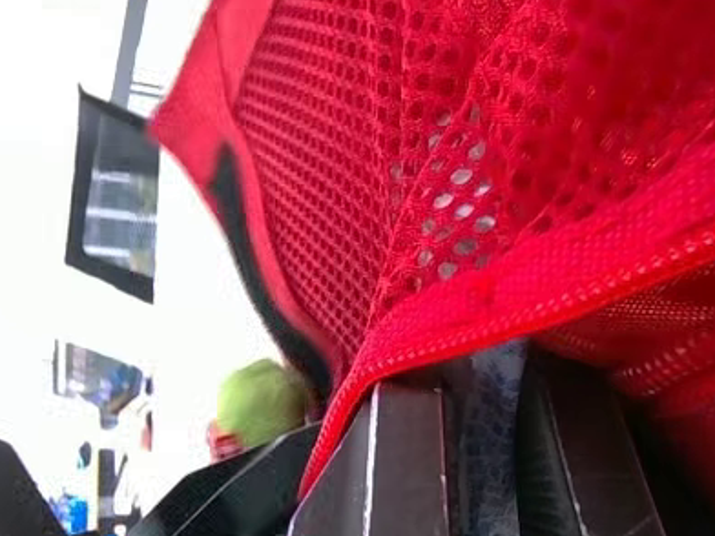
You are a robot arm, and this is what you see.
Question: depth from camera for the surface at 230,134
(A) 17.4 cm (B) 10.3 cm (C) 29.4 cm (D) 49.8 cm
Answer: (A) 17.4 cm

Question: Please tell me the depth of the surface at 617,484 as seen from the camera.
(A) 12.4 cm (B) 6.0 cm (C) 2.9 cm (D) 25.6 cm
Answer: (B) 6.0 cm

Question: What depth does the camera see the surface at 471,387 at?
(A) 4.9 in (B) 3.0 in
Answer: (B) 3.0 in

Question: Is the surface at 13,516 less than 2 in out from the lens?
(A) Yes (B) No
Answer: (B) No

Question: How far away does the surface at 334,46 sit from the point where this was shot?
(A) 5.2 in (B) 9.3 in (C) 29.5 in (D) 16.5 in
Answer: (A) 5.2 in

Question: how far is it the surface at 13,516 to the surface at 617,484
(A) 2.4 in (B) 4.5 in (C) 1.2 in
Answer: (B) 4.5 in

